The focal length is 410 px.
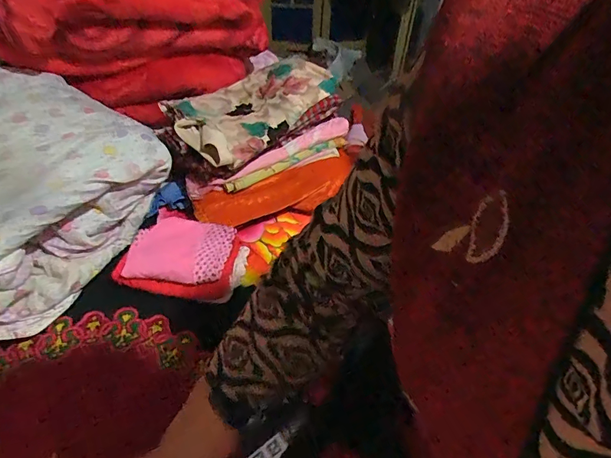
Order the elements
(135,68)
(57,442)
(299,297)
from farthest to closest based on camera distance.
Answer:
(135,68)
(57,442)
(299,297)

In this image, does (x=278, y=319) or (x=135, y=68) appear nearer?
(x=278, y=319)

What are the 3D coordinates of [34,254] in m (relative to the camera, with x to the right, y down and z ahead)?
(-0.425, 0.040, 0.651)

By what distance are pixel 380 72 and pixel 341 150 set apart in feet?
6.296

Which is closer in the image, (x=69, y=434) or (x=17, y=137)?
(x=69, y=434)

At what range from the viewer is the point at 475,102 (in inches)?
7.45

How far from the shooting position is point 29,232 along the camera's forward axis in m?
0.575

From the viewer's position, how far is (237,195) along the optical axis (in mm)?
738

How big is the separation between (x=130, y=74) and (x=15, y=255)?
433mm

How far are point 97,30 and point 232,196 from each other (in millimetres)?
343

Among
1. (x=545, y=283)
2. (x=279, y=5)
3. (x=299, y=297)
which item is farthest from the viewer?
(x=279, y=5)

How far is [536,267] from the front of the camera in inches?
7.00

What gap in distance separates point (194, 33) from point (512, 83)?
0.689 m

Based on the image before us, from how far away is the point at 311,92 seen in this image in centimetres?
77.0

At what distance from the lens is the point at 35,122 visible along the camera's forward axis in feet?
2.165

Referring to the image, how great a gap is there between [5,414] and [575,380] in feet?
2.235

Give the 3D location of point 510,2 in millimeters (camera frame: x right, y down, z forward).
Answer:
(88, -98, 179)

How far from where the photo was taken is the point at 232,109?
79.8 cm

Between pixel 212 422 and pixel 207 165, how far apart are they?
0.424 m

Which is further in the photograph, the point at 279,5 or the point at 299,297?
the point at 279,5

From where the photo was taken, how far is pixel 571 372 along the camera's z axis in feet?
0.547

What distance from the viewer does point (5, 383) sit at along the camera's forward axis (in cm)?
58.5

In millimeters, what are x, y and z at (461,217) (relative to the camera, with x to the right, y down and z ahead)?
(77, -6, 206)
